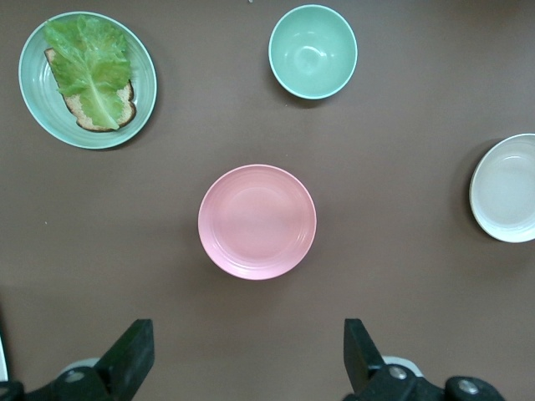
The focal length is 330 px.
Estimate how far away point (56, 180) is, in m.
0.528
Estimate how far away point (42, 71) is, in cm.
49.0
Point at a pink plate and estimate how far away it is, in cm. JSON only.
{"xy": [257, 213], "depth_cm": 56.5}
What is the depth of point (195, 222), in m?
0.560
